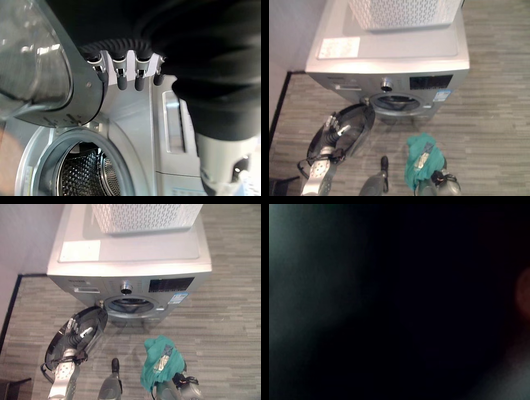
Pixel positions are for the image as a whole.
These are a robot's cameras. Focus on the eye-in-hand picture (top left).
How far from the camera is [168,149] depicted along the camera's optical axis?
0.255 metres

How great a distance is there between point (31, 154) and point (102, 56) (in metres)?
0.451

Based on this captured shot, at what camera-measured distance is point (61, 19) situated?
64 mm

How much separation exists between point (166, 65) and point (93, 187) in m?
0.625

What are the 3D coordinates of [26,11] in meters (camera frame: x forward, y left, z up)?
(0.186, 0.160, 0.140)

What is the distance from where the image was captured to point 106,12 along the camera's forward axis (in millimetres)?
57

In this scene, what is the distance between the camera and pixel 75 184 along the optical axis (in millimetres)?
481

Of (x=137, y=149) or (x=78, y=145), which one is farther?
(x=78, y=145)

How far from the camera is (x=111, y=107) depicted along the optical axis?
0.335 meters

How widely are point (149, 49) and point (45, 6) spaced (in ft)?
0.625

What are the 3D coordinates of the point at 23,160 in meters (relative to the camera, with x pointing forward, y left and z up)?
(0.403, 0.350, -0.177)

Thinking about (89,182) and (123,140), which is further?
(89,182)

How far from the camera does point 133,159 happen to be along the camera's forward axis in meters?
0.282

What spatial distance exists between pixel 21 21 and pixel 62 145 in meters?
0.340

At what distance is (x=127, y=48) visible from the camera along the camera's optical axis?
0.084 metres

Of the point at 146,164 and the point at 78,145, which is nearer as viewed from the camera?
the point at 146,164

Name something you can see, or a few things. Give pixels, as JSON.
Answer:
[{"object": "perforated steel drum", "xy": [83, 178]}]

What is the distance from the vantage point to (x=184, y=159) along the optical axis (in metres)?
0.240
